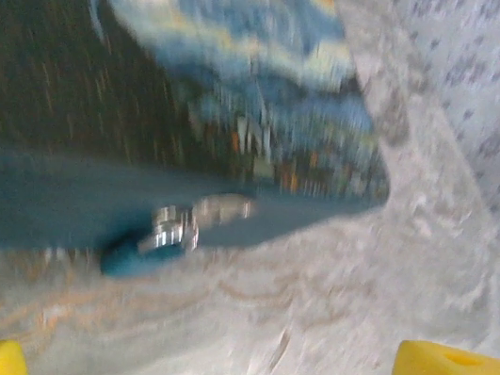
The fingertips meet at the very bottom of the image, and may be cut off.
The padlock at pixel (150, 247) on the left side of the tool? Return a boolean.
True
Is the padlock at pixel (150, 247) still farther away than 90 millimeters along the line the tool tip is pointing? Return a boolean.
False
